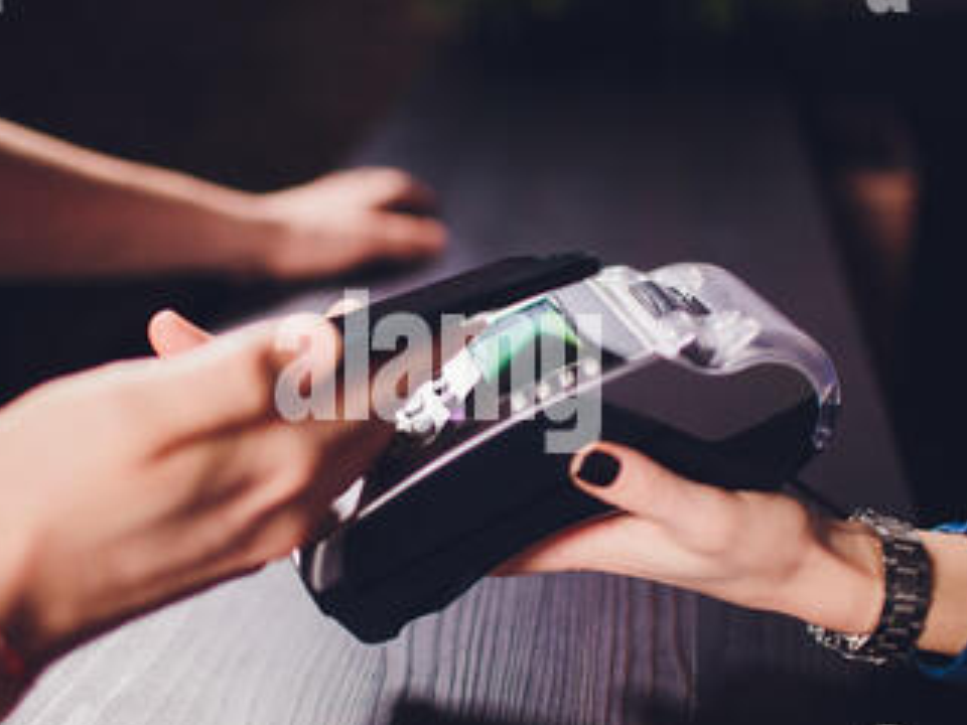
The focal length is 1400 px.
The 3D distance between the point at (125, 469) and the wristwatch located at (895, 599) comes to 11.8 in.
distance from the point at (672, 370) to the point at (899, 693) is roughly 6.1 in
Of the point at (899, 693) and the point at (125, 469), the camera is closer to the point at (125, 469).
